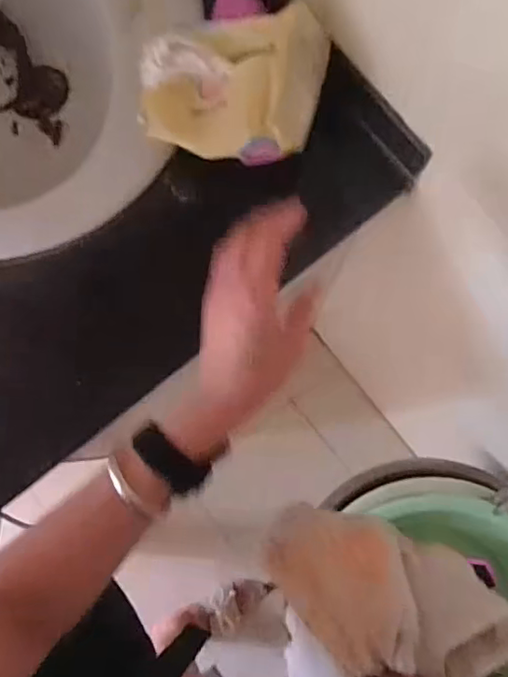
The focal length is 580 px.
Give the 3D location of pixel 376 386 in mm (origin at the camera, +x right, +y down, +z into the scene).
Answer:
(251, 110, 1257)

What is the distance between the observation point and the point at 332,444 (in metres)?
1.294

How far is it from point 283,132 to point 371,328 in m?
0.771

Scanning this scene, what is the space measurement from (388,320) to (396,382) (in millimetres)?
130

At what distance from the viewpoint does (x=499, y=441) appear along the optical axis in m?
0.812

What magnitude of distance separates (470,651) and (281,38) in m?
0.454

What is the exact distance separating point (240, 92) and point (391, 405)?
0.876 m

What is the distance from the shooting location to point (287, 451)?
1.316m

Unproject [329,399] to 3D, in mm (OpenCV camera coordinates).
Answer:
(158, 143, 1296)

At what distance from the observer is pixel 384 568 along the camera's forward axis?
37.5 cm

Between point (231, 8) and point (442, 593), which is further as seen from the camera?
point (231, 8)

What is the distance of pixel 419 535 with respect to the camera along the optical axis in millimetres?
790

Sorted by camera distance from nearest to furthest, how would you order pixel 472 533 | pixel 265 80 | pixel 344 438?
1. pixel 265 80
2. pixel 472 533
3. pixel 344 438

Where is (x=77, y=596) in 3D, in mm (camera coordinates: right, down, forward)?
(-115, 169, 354)

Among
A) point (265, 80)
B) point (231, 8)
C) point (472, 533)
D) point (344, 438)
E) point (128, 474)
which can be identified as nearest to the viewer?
point (128, 474)

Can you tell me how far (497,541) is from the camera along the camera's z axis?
0.765 metres

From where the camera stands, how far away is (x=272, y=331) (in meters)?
0.392

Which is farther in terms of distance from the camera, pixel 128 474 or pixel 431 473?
pixel 431 473

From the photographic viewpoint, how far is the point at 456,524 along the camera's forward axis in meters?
0.782

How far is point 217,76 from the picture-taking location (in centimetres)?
50.8

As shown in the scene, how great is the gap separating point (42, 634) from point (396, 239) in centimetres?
96.2

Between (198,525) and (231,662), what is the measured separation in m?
0.298

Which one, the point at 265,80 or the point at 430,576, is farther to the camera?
the point at 265,80
